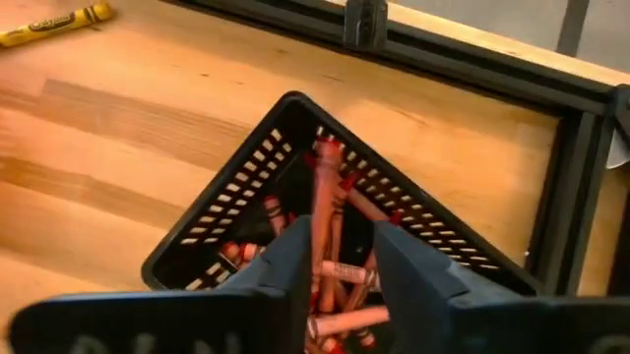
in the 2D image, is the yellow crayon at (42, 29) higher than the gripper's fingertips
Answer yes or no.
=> yes
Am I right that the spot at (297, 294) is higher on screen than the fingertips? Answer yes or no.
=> no
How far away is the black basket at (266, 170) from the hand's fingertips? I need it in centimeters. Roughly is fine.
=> 8 centimetres
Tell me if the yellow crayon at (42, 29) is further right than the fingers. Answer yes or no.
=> no
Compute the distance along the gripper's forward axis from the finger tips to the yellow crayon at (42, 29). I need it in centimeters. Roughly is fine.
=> 13 centimetres
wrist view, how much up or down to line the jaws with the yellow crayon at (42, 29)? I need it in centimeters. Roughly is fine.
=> up by 7 centimetres
